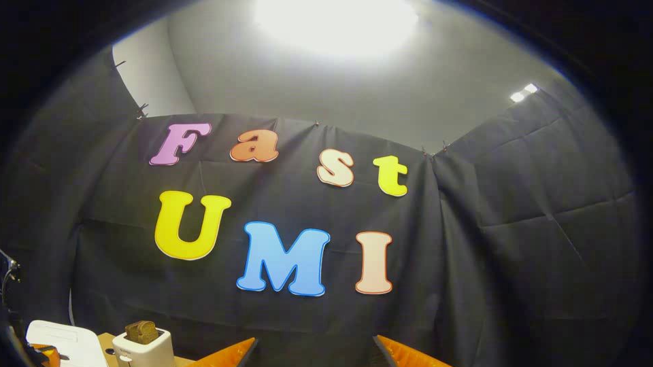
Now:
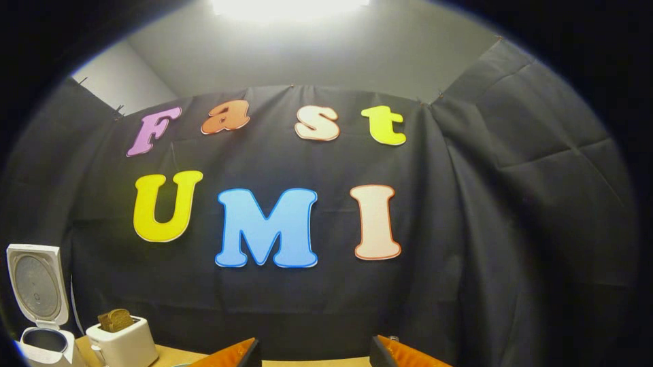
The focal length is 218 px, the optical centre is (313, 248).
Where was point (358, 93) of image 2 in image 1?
[372, 140]
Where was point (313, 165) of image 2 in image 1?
[329, 207]
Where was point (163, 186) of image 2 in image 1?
[190, 206]
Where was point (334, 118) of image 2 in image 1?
[350, 165]
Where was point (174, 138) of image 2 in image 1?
[202, 156]
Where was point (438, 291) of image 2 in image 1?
[418, 320]
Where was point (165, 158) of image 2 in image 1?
[192, 177]
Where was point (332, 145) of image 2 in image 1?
[346, 191]
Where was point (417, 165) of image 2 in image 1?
[413, 215]
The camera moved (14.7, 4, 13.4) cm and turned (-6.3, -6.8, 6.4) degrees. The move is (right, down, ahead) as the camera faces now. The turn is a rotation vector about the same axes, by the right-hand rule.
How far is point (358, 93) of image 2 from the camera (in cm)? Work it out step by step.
In image 1: (372, 140)
Lens distortion: too large to triangulate
Depth by eye ≈ 82.5 cm
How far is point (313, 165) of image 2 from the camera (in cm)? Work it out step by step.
In image 1: (329, 207)
Lens distortion: too large to triangulate
Depth by eye ≈ 73.7 cm
